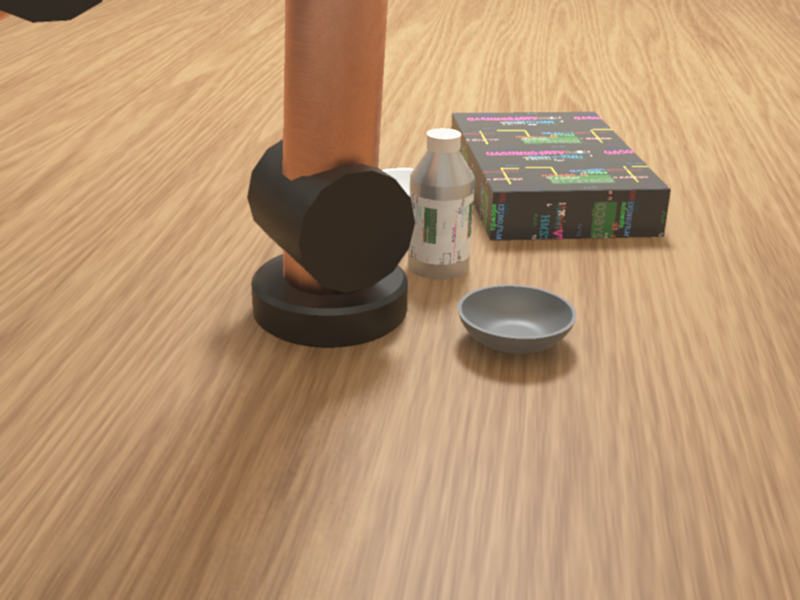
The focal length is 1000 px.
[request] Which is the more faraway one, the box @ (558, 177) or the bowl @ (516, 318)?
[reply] The box
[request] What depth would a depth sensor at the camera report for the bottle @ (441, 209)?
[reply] Approximately 88.4 centimeters
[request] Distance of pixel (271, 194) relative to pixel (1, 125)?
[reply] Approximately 68.6 centimeters
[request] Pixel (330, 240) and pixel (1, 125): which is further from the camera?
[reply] Pixel (1, 125)
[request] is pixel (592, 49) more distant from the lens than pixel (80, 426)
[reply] Yep
